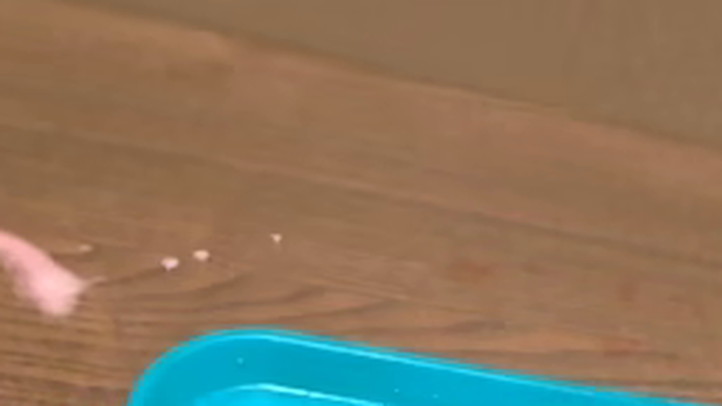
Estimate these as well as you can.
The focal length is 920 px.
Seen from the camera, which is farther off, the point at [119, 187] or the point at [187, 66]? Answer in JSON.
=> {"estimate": "point at [187, 66]"}
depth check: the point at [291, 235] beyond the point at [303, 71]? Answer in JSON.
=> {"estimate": false}
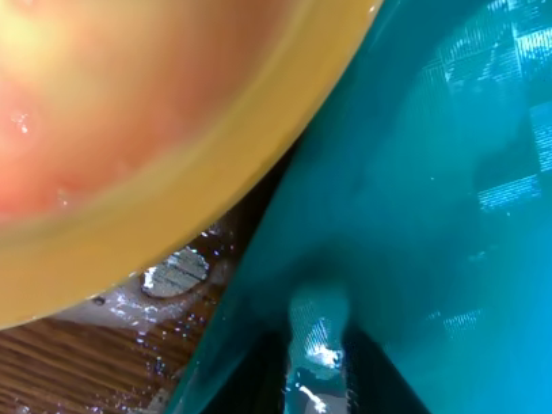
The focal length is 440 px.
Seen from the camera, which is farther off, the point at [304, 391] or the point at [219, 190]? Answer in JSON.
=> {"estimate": "point at [304, 391]"}
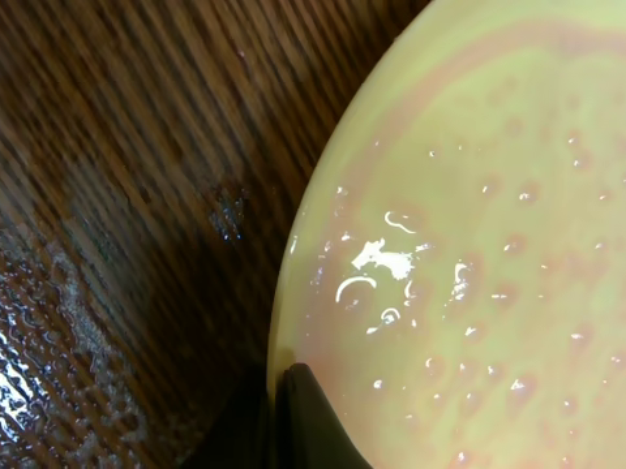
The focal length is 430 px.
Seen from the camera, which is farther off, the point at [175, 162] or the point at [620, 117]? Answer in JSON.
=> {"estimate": "point at [620, 117]"}
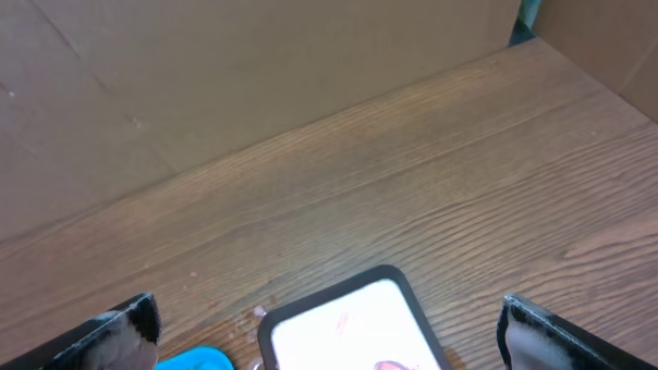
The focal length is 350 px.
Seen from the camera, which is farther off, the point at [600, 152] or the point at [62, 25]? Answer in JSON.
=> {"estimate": "point at [600, 152]"}
